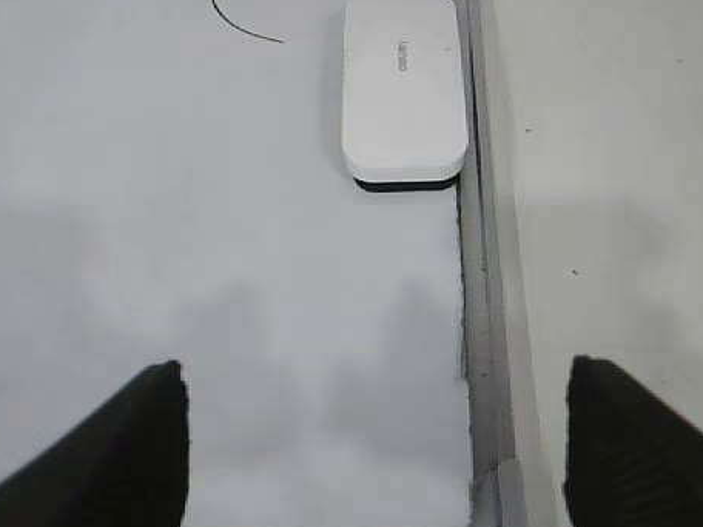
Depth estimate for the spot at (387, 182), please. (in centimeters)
36.4 centimeters
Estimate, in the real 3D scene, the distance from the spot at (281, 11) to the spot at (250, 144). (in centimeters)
10.7 centimeters
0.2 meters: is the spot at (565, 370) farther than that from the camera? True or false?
true
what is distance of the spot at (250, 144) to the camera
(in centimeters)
40.0 centimeters
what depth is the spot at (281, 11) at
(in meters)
0.458 meters
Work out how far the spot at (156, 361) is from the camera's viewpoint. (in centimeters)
33.3 centimeters
